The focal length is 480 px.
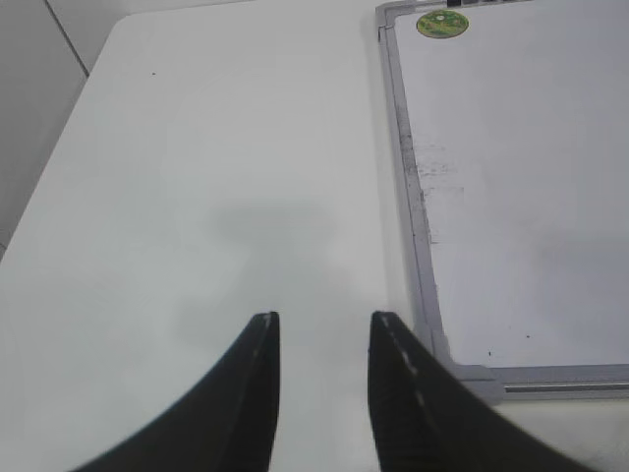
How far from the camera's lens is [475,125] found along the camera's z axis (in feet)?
1.393

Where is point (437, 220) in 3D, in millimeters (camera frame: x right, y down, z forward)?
(93, 1, 364)

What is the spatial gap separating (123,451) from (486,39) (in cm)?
52.8

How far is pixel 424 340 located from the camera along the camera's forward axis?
0.303 meters

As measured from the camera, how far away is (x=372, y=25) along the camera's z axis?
0.550 metres

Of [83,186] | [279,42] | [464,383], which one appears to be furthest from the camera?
[279,42]

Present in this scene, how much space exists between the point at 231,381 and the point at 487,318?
258 millimetres

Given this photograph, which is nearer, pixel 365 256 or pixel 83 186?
pixel 365 256

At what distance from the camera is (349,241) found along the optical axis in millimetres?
363

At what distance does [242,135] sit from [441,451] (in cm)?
41.6

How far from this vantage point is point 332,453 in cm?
27.1

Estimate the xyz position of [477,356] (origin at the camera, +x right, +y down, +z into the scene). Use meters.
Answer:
(0.098, 0.082, 0.293)

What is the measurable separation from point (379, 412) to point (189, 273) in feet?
0.917

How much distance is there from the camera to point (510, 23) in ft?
1.693

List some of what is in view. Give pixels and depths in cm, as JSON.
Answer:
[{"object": "table", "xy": [198, 177], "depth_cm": 42.6}, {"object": "grey floor", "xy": [29, 119], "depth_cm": 52.4}]

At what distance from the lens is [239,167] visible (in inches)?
16.84

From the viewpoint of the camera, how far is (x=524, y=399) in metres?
0.276

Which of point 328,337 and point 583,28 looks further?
point 583,28
